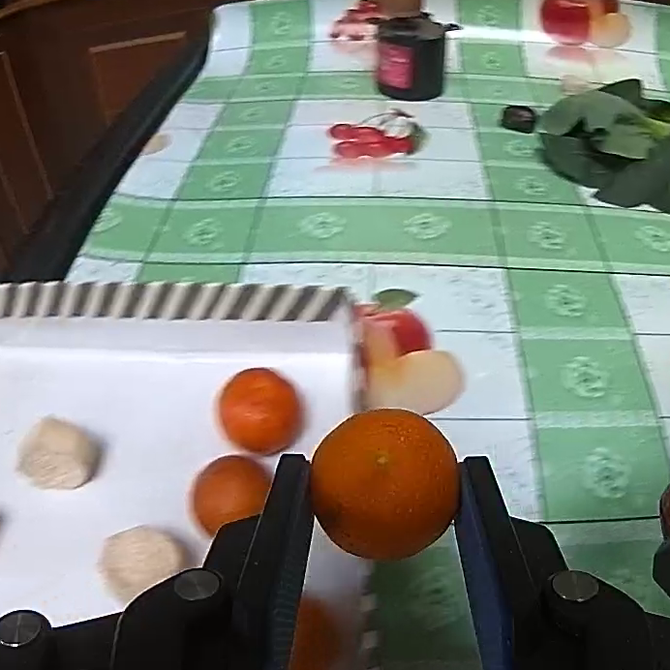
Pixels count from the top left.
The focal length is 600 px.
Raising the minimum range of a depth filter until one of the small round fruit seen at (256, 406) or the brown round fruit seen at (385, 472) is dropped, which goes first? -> the brown round fruit
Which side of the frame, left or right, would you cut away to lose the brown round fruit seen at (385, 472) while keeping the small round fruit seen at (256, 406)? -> right
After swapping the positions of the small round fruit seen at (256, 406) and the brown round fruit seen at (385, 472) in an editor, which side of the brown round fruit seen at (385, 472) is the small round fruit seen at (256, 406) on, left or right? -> right
